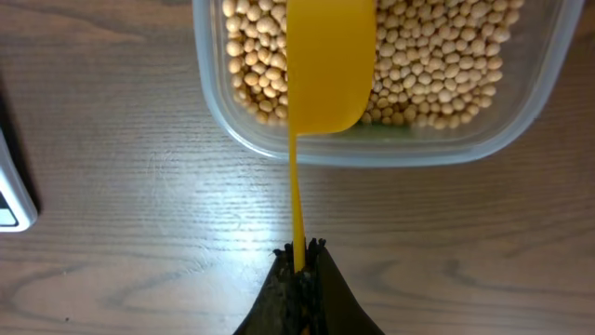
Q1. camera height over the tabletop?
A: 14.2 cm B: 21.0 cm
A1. B

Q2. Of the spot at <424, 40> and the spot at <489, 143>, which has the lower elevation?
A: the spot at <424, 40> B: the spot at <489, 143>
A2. A

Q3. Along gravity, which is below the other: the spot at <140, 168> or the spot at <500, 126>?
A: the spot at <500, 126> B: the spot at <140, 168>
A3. B

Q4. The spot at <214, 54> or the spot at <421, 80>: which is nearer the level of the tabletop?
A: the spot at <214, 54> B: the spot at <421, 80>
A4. B

